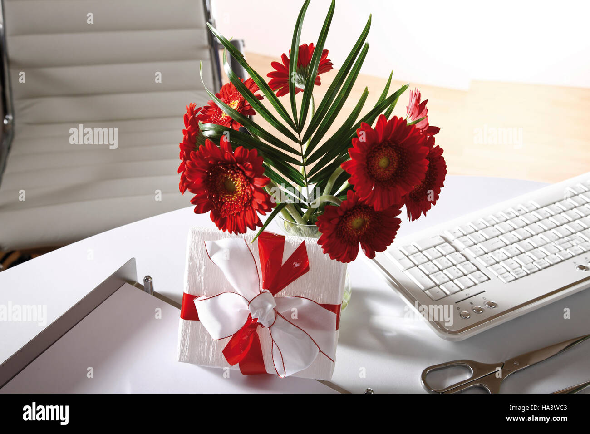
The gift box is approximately 17.4 cm in width.
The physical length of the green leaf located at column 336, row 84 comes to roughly 15.0 cm.
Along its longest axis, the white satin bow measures 18.9 cm.
